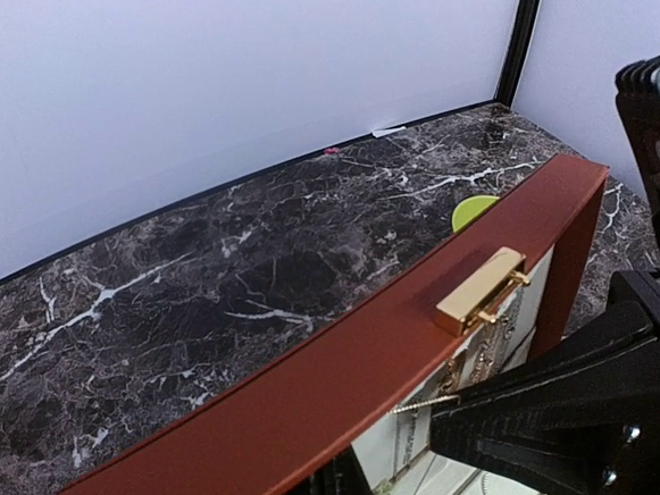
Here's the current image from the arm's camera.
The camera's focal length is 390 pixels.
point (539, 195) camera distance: 13.4 cm.
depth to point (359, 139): 59.1 cm.
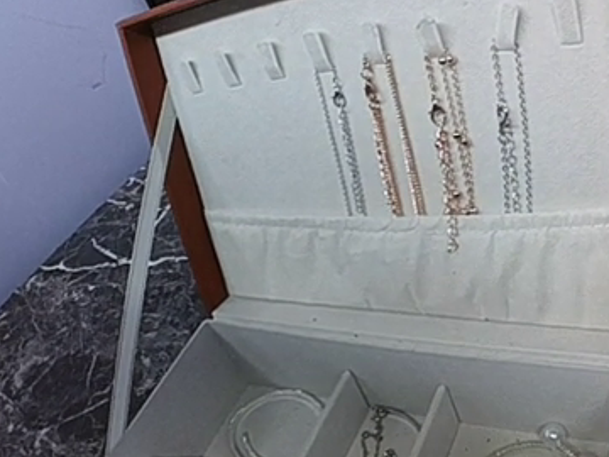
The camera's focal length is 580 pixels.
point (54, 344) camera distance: 47.6 cm.
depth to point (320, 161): 26.5 cm.
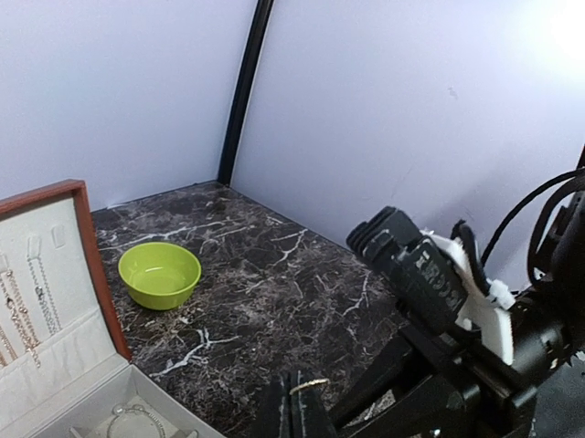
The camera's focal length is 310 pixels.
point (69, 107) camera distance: 43.8 cm.
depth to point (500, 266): 56.4 cm.
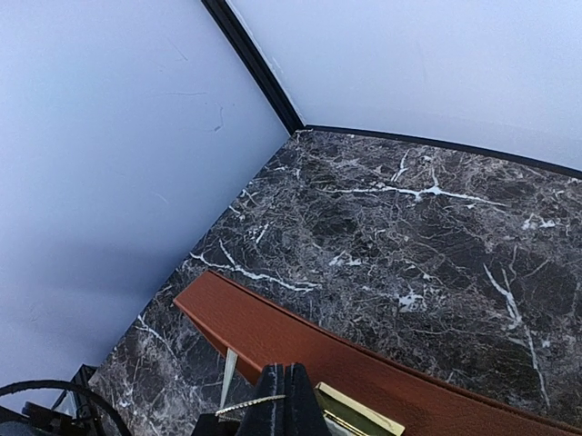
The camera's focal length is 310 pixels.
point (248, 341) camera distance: 11.7 cm.
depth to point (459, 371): 24.2 cm.
